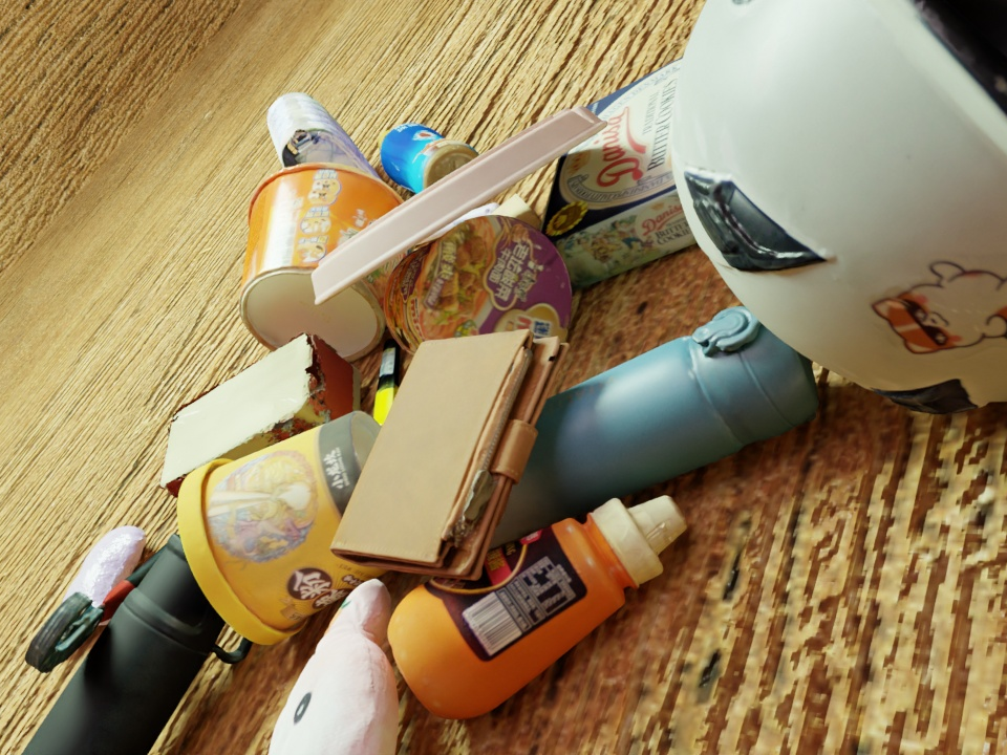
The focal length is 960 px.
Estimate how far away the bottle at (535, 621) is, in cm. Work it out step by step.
Edge pixels: (398, 670), (686, 526)
Real size parallel to the image plane ≈ 15.3 cm
Apparent size = sqrt((686 - 398)^2 + (670 - 526)^2) = 322 px
Distance = focal length * real size / apparent size = 960 * 15.3 / 322 = 45.6 cm
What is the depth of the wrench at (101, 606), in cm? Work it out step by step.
Edge pixels: (140, 529), (26, 662)
Real size parallel to the image plane ≈ 11.8 cm
Apparent size = sqrt((140 - 26)^2 + (662 - 529)^2) = 175 px
Distance = focal length * real size / apparent size = 960 * 11.8 / 175 = 64.7 cm
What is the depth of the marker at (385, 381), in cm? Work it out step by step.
Edge pixels: (394, 340), (380, 424)
Real size parallel to the image plane ≈ 6.6 cm
Apparent size = sqrt((394 - 380)^2 + (424 - 340)^2) = 85 px
Distance = focal length * real size / apparent size = 960 * 6.6 / 85 = 74.5 cm
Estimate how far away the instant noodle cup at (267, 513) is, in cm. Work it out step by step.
Edge pixels: (279, 441), (279, 641)
Real size parallel to the image plane ≈ 12.2 cm
Apparent size = 641 - 441 = 200 px
Distance = focal length * real size / apparent size = 960 * 12.2 / 200 = 58.6 cm
